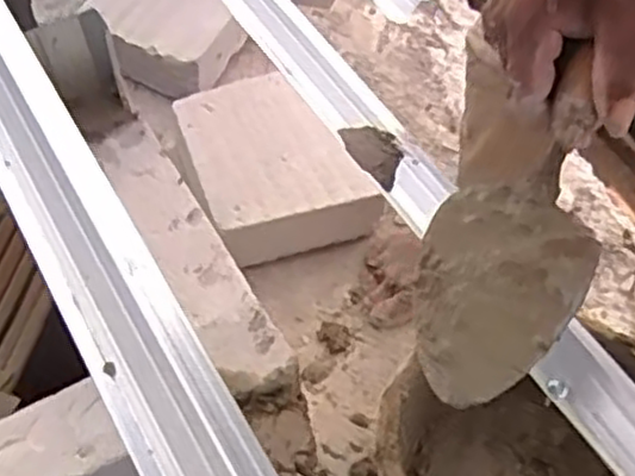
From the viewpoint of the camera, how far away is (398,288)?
945mm

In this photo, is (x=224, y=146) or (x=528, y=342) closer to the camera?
(x=528, y=342)

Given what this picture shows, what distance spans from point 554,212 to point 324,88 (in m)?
0.220

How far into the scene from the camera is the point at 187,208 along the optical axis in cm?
75.7

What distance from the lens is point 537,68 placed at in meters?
0.407

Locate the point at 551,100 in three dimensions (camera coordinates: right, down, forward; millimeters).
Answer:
(117, -69, 416)

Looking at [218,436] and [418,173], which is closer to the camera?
[218,436]

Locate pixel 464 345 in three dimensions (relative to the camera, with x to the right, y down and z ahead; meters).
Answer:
(0.066, 0.049, 0.375)

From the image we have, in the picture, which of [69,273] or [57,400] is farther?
[57,400]

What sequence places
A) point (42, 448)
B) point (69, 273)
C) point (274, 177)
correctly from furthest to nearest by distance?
point (274, 177)
point (42, 448)
point (69, 273)

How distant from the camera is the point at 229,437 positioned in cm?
29.9

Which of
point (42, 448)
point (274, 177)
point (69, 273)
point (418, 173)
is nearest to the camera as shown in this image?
point (69, 273)

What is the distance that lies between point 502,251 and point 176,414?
0.604 feet

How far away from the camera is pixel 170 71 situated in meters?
1.085

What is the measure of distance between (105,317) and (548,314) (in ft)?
0.665

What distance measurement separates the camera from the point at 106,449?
1.961 feet

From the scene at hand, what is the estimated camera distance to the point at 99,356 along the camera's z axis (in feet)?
1.099

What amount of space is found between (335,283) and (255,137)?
204 millimetres

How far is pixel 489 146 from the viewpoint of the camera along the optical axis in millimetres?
802

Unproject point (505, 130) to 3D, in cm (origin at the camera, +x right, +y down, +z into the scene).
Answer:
(17.8, -10.2, 78.7)

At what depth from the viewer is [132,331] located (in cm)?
33.1

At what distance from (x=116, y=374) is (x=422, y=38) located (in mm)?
970

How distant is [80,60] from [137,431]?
560 mm
